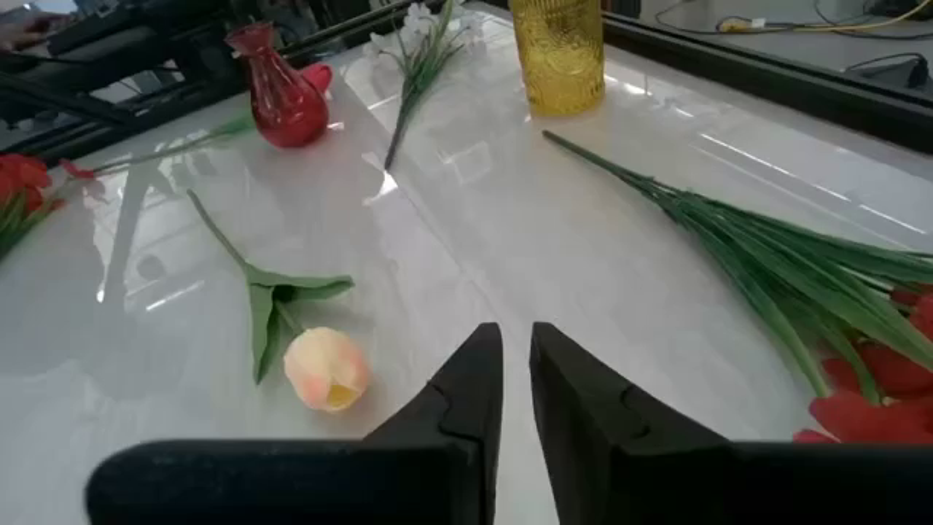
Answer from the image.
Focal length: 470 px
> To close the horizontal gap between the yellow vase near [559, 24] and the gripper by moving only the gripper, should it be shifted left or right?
right
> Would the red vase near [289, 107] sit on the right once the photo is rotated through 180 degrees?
yes
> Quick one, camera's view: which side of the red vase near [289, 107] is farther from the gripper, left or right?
left
